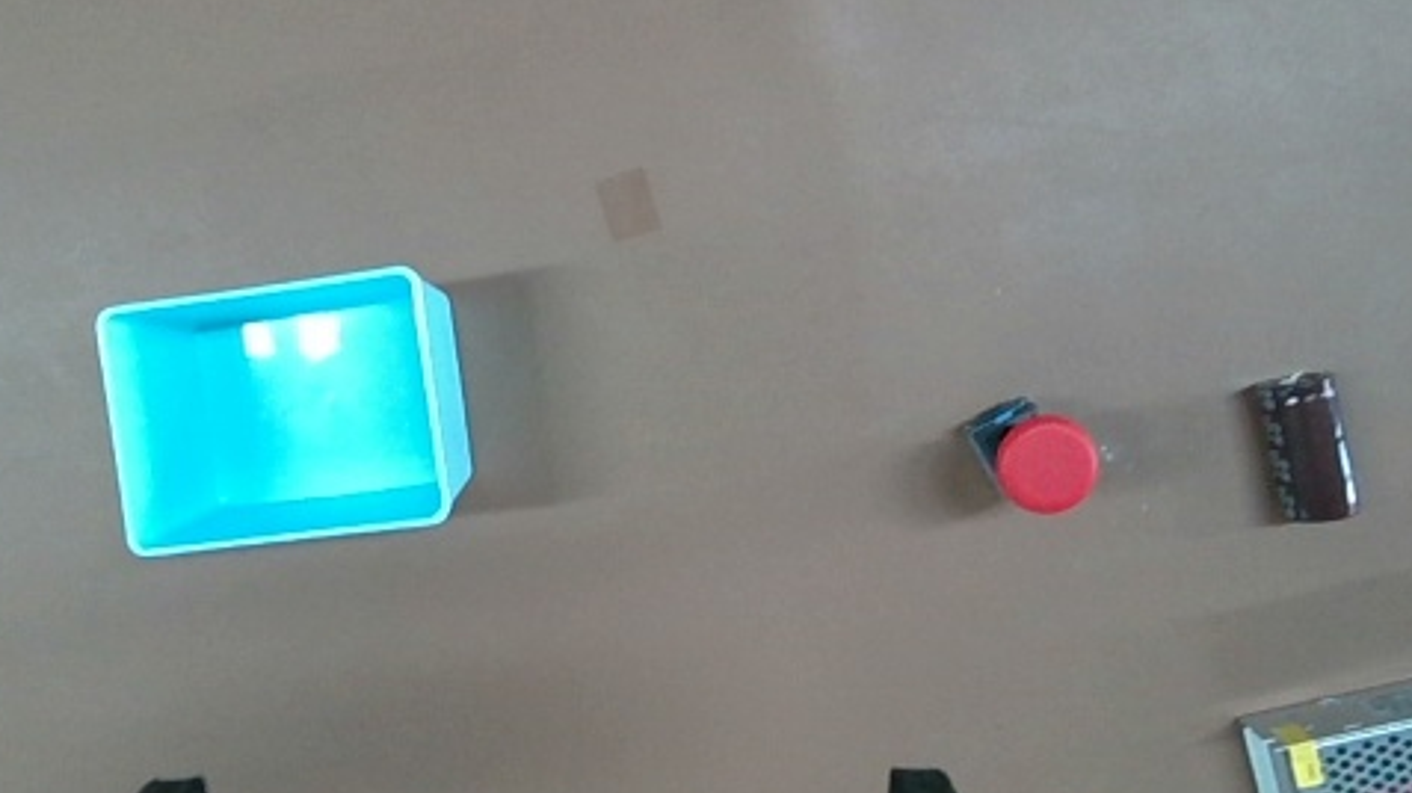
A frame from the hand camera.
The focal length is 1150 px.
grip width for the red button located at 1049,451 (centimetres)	4
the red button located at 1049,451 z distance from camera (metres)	0.45
